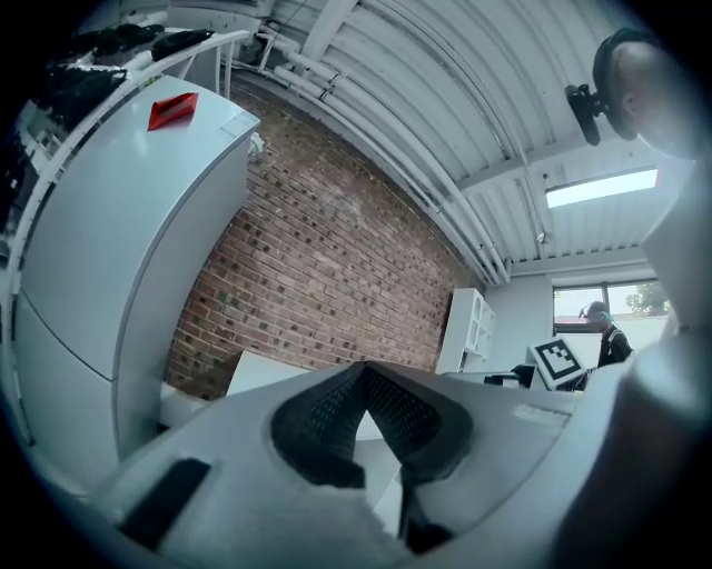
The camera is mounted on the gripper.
Prompt: Tell me how far into the scene the surface at [228, 292] sits, measured from the camera. [centimeters] A rough figure will do.
Response: 77

Prompt: Estimate the camera's range to the surface at [305, 147]. [centimeters] A rough figure will do.
Response: 106

Prompt: What's the depth to the surface at [421, 302], in centimeters? A rough figure will do.
Response: 160

Prompt: Along the viewing direction, how far away is the surface at [502, 267], in centimeters? A rough figure will do.
Response: 200

Prompt: Judging by depth only, is the surface at [429, 157] nearer to the viewer than the surface at [274, 168]?
Response: No.

